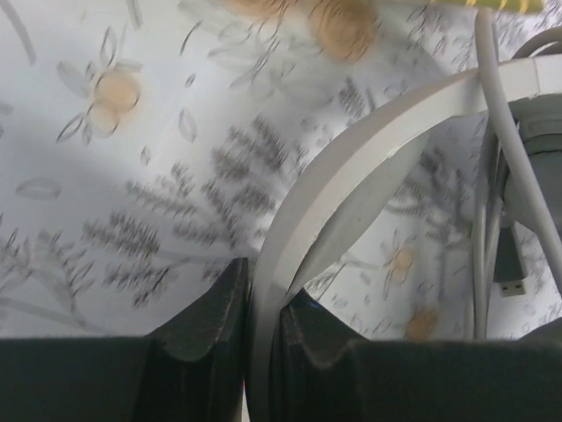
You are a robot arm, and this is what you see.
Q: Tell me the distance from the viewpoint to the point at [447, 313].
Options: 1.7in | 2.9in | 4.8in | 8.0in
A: 8.0in
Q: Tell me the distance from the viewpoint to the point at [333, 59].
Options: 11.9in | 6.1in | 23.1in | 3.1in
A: 6.1in
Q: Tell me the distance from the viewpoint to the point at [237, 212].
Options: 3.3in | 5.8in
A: 5.8in
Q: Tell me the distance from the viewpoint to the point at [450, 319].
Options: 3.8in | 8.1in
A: 8.1in
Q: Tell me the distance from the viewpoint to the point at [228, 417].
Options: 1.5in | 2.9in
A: 2.9in
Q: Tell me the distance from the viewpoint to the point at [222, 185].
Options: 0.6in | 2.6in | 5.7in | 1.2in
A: 5.7in
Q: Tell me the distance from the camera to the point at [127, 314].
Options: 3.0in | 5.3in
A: 5.3in
